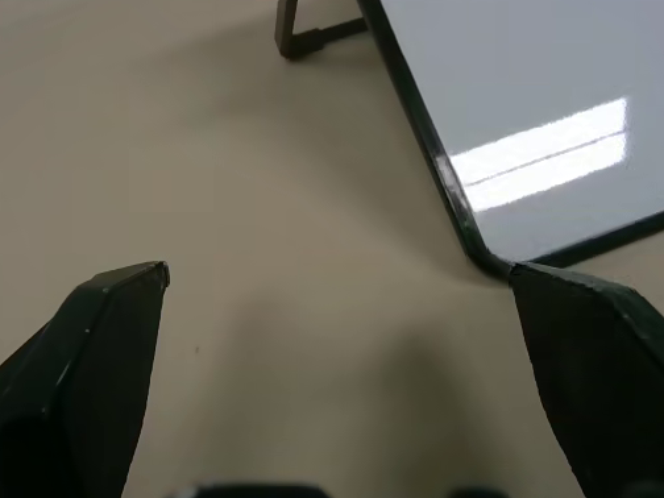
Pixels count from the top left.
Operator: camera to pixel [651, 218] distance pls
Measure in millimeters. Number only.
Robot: 130
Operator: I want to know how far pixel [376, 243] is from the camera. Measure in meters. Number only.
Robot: 0.142
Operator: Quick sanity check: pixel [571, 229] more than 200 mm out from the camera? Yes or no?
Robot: No.
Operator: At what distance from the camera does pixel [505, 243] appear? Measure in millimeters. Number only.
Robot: 126
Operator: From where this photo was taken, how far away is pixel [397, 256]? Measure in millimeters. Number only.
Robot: 139
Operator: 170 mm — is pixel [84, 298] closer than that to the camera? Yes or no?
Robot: Yes.
